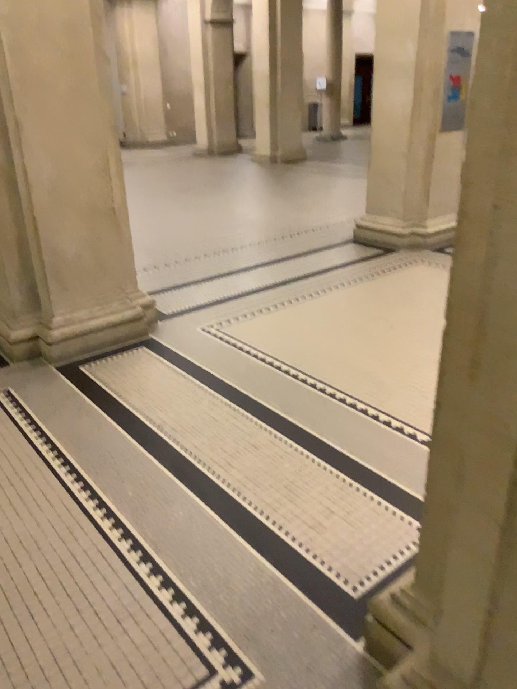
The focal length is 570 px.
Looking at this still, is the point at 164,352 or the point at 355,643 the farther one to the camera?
the point at 164,352

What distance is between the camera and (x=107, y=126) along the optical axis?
12.3 feet

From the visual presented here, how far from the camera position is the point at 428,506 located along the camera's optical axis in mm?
1582

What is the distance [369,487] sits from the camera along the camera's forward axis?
2533 millimetres

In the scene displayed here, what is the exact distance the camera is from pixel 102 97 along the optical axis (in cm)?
361

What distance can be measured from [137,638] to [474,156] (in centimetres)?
174

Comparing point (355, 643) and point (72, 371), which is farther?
point (72, 371)

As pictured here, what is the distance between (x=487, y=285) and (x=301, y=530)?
1.55m

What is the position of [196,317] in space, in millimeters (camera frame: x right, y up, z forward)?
(-475, 152, 4445)

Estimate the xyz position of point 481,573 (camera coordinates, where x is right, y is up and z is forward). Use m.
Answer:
(0.47, -0.50, 1.19)

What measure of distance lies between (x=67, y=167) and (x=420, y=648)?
3216 mm

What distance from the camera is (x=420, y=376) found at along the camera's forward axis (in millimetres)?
3473

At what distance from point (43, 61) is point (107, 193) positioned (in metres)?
0.85

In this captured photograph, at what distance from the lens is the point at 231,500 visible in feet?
8.12

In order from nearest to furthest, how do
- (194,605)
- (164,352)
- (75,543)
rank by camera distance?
(194,605) < (75,543) < (164,352)

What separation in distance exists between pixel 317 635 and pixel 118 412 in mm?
1733

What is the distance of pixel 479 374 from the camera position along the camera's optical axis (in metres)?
1.09

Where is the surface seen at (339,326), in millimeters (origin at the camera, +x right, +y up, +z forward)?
(608, 84, 4219)

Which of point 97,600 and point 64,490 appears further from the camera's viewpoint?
point 64,490

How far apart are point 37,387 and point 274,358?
1.50 metres

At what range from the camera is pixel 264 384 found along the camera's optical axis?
3432 mm

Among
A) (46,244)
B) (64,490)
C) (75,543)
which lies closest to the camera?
(75,543)

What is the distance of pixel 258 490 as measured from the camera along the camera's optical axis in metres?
2.54
